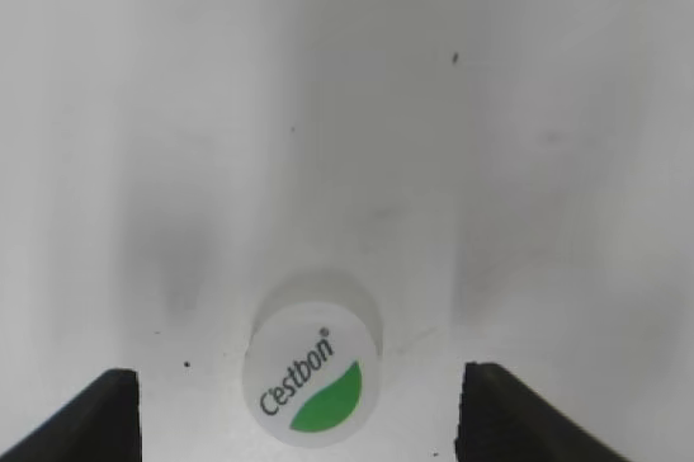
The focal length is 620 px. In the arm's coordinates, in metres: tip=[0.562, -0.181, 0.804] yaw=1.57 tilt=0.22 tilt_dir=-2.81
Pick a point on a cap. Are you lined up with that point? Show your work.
Cap: pixel (312, 373)
Spot straight below the gripper: (304, 385)
Offset right in the image ≈ 0.002 m
Offset up in the image ≈ 0.003 m
Image right, in the arm's axes = (cos(yaw), sin(yaw)) = (cos(1.57), sin(1.57)) = (0.001, 1.000)
Image up, in the arm's axes = (-sin(yaw), cos(yaw)) = (-1.000, 0.001)
Move = offset right * image right + offset up * image up = 0.002 * (0.001, 1.000) + 0.003 * (-1.000, 0.001) = (-0.003, 0.002) m
Goal = tip + move = (0.562, -0.181) + (-0.003, 0.002) = (0.559, -0.179) m
Distance to move = sqrt((-0.003)^2 + 0.002^2) = 0.004 m
Lined up (within 0.02 m)? 0.004 < 0.02, so yes
